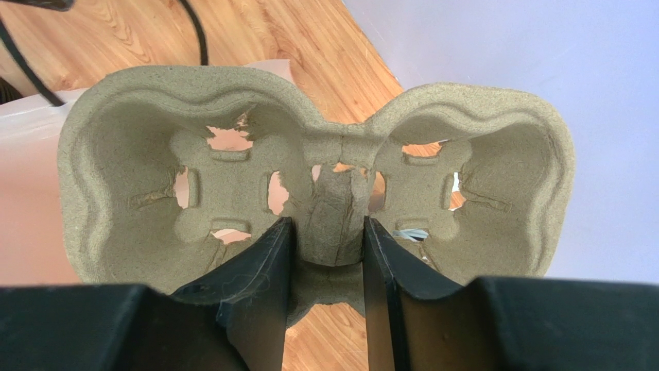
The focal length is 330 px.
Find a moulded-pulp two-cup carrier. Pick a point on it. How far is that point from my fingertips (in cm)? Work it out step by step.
Where the fingertips would meet: pixel (323, 222), depth ≈ 14.9 cm
Moulded-pulp two-cup carrier: pixel (155, 155), depth ≈ 14.6 cm
Ahead = object depth - fingertip depth = 14.6 - 14.9 = -0.3 cm
Right of the fingertips ≈ -7.5 cm
Down from the fingertips ≈ -3.0 cm
Straight-line distance = √(ahead² + right² + down²) = √((-0.3)² + (-7.5)² + (-3.0)²) = 8.1 cm
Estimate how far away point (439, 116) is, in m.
0.12
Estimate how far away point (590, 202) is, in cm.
47.3
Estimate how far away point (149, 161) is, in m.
0.14
